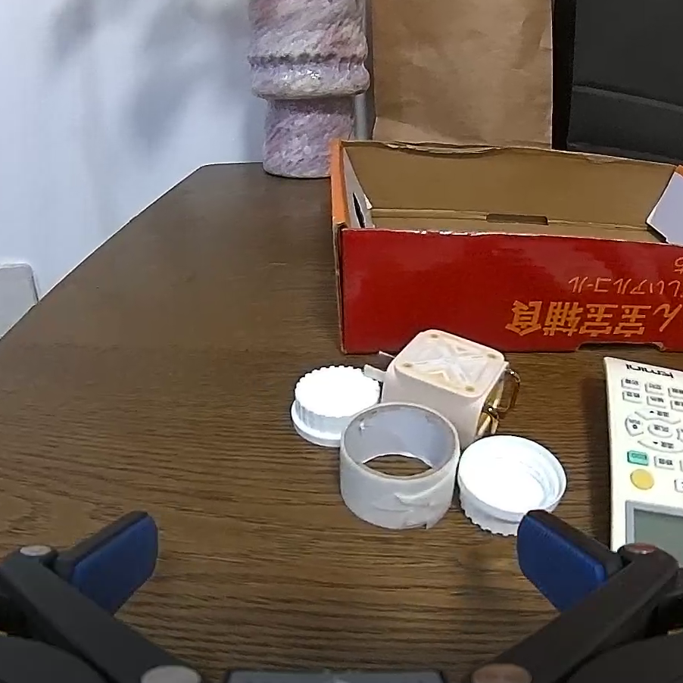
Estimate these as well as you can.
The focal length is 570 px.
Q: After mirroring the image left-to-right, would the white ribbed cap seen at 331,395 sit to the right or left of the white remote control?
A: right
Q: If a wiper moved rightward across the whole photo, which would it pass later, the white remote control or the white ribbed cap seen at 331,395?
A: the white remote control
